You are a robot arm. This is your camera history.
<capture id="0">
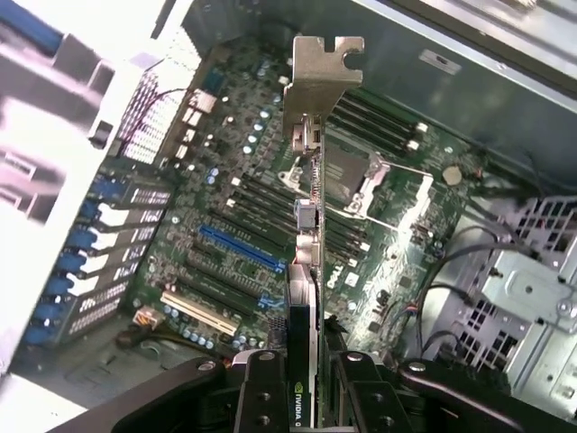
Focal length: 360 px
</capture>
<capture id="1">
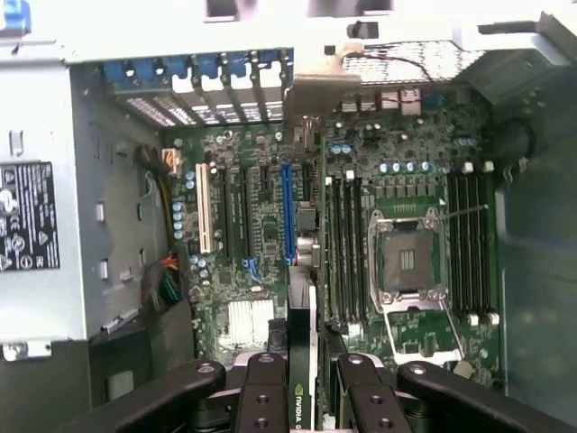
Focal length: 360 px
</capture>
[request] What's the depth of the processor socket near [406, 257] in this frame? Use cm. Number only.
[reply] 35.2
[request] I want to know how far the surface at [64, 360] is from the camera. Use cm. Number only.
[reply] 21.1
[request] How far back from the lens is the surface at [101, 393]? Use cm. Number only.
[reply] 21.6
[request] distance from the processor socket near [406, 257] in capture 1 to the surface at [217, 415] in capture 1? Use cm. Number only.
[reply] 29.3
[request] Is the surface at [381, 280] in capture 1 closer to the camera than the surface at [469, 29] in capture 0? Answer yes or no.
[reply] No
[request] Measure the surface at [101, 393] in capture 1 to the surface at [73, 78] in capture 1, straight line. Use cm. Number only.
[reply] 19.3
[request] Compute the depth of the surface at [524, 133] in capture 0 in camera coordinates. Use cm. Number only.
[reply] 29.7
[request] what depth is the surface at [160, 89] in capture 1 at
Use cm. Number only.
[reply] 24.4
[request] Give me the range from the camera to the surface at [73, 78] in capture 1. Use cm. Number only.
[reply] 21.1
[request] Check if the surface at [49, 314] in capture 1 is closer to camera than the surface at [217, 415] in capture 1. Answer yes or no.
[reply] No
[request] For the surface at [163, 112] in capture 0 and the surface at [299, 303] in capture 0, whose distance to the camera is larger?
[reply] surface at [163, 112] in capture 0
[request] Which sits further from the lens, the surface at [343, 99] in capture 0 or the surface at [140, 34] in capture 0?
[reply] surface at [343, 99] in capture 0
